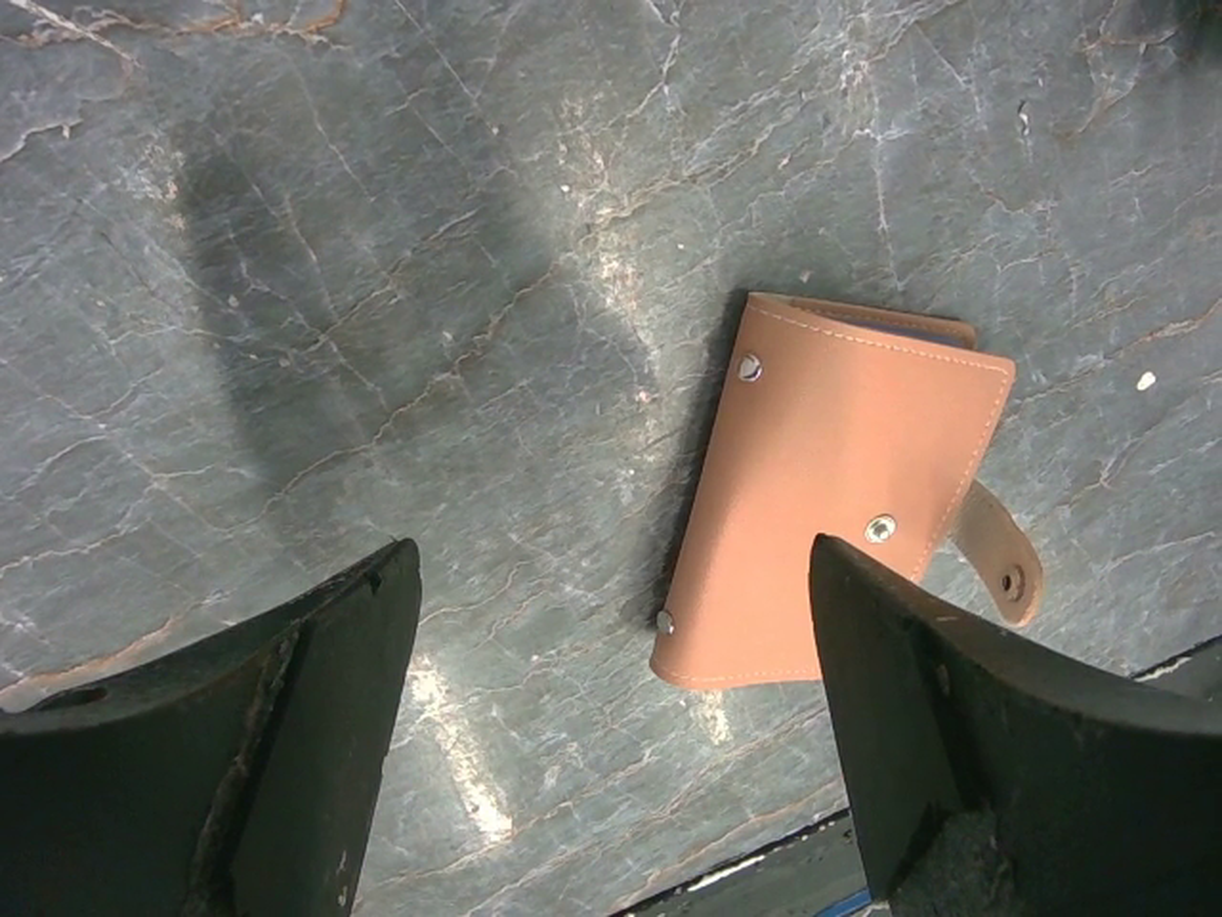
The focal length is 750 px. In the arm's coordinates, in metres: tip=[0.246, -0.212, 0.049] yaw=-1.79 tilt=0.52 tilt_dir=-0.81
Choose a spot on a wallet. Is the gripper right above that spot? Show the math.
Wallet: at (860, 411)
Where the gripper would land: (563, 472)
Error right in the picture ≈ 0.071 m
Error up in the picture ≈ 0.014 m
Picture right, in the arm's axes = (cos(yaw), sin(yaw)) = (cos(-1.79), sin(-1.79)) = (-0.217, -0.976)
Picture up, in the arm's axes = (-sin(yaw), cos(yaw)) = (0.976, -0.217)
Move = error right × picture right + error up × picture up = 0.071 × (-0.217, -0.976) + 0.014 × (0.976, -0.217) = (-0.002, -0.072) m
Goal = tip + move = (0.246, -0.212) + (-0.002, -0.072) = (0.244, -0.284) m
Distance to move = √((-0.002)² + (-0.072)²) = 0.072 m
Lined up (within 0.02 m)? 0.072 ≥ 0.02, so no
